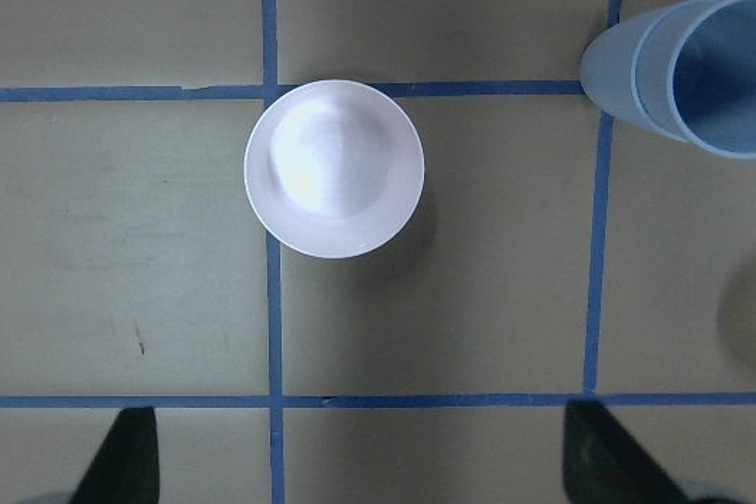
Input: How wide should I open the fingers to get around the pink bowl?
Output: Approximately 4.7 inches.
Input: What's the depth of the cups in this frame?
Output: It's about 17.0 inches away.
